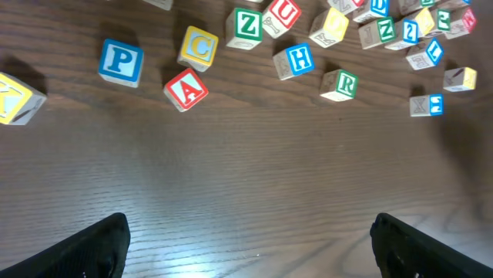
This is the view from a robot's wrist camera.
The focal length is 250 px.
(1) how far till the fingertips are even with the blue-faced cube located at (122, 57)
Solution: 0.145 m ahead.
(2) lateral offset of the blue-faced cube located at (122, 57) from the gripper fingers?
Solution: 0.105 m left to line up with the blue-faced cube located at (122, 57).
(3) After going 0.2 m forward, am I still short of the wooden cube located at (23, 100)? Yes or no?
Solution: No
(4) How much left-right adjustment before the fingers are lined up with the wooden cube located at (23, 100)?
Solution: 0.167 m left, roughly.
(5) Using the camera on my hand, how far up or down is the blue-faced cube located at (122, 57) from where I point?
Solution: Should be 0.042 m up.
